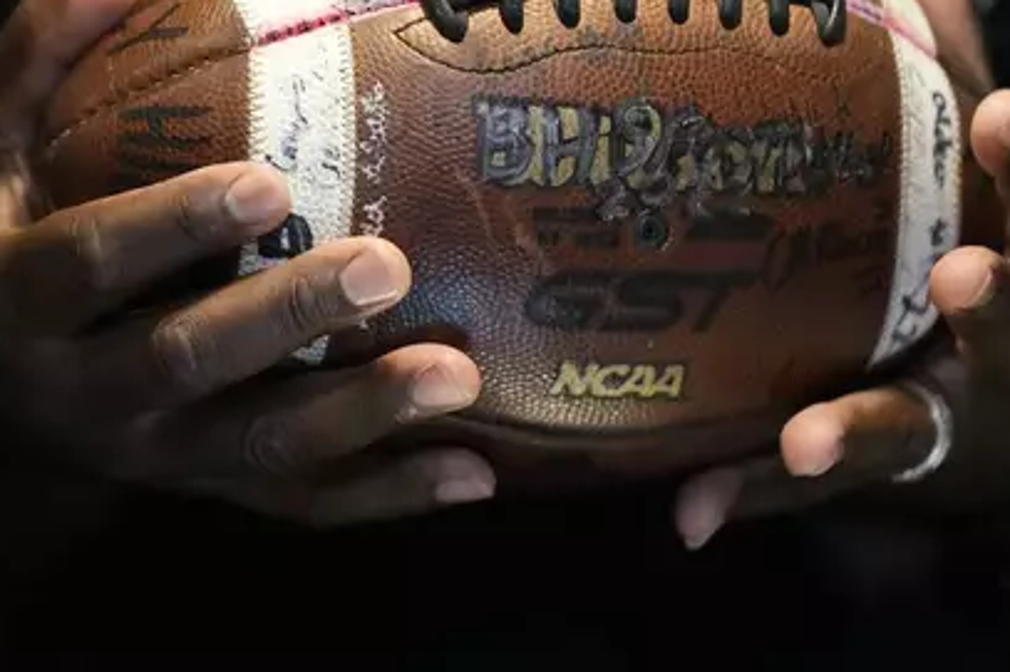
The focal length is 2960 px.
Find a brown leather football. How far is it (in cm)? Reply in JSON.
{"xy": [564, 142], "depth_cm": 79.2}
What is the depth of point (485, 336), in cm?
79.8
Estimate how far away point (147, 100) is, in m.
0.81
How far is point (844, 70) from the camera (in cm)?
82.7
